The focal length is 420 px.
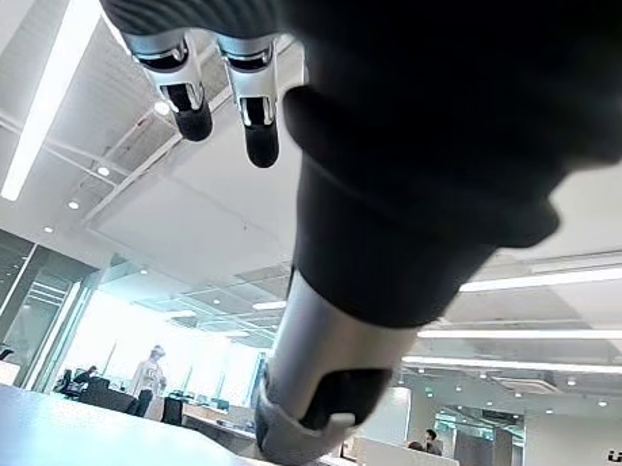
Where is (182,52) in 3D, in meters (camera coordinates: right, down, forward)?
(-0.032, -0.044, 0.105)

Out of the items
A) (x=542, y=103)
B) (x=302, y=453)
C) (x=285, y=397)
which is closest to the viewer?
(x=542, y=103)

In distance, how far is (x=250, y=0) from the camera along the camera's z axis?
78mm

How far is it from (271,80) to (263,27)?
0.051 meters

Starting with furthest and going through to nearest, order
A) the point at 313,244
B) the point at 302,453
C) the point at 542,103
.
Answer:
the point at 302,453
the point at 313,244
the point at 542,103

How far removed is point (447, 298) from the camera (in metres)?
0.106

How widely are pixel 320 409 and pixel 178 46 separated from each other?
96 mm

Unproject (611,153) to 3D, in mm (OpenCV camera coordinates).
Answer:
(45, -12, 67)

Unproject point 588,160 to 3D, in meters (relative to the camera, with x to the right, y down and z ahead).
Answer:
(0.042, -0.011, 0.068)

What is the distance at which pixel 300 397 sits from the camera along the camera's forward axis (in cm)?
10.8

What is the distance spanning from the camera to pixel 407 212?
64 mm

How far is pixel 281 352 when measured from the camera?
111mm

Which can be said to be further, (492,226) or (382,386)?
(382,386)

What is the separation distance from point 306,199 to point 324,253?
11 millimetres

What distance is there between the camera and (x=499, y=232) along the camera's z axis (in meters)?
0.067

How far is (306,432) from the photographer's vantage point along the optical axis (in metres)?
0.114

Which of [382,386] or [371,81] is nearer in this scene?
[371,81]

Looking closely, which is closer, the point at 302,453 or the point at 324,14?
the point at 324,14

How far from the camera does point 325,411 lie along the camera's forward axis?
11.0 cm

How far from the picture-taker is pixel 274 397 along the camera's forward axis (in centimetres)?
11.4
